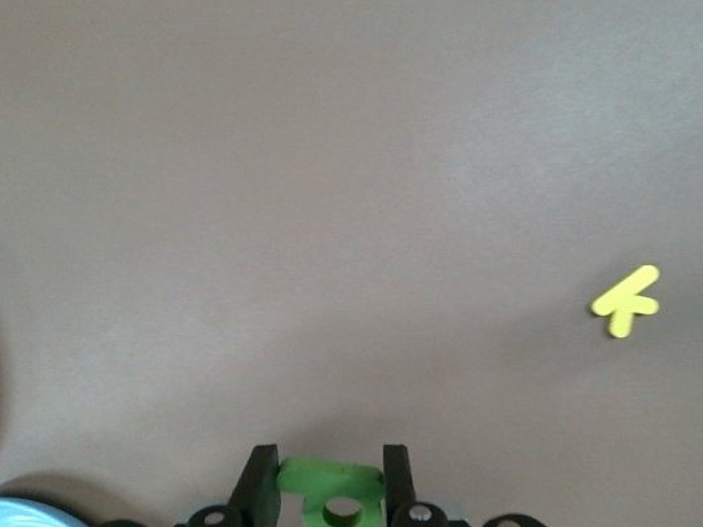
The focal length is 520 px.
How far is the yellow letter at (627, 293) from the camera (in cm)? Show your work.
Physical span ≈ 2.0 cm
Edges: (618, 282), (645, 315)
Span in the image = √((645 - 618)² + (315 - 282)²) = 43 px
Depth = focal length × physical span / span in the image = 520 × 2.0 / 43 = 24.2 cm
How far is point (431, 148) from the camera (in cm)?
26.4
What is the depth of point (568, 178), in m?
0.25
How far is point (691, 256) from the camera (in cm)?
24.5
